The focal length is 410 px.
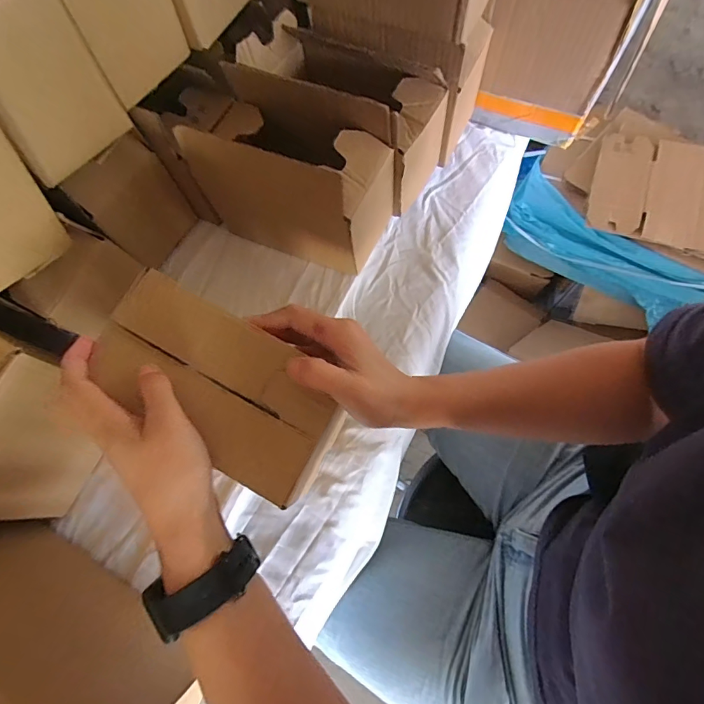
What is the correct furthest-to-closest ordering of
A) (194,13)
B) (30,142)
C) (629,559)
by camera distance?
(194,13) → (30,142) → (629,559)

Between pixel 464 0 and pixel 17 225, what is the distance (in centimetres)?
40.4

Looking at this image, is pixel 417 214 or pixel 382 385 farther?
pixel 417 214

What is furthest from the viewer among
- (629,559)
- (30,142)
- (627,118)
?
(627,118)

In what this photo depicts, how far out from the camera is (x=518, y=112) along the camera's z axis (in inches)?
21.14

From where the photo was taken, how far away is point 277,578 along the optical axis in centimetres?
40.0

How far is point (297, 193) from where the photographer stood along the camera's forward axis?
379 mm

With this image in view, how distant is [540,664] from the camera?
371mm

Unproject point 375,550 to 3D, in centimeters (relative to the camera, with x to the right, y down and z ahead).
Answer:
(2.8, 23.6, 49.1)

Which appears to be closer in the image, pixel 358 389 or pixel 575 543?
pixel 358 389

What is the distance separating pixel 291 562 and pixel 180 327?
0.846 feet

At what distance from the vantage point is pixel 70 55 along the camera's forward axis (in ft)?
1.000

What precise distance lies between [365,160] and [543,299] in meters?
0.921

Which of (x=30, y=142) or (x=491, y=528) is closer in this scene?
(x=30, y=142)

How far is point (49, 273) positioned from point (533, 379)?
1.376ft

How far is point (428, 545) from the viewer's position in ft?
1.679

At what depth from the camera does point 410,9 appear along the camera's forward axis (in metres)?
0.368

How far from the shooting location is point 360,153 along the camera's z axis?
38.7 cm

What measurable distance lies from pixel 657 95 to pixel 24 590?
199.3 centimetres

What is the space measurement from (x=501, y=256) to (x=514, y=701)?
863 millimetres

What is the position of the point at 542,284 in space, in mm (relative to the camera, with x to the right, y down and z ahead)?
(476, -170, 1032)

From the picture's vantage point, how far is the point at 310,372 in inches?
10.67

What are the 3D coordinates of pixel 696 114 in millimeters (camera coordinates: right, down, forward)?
(1175, -812, 1408)
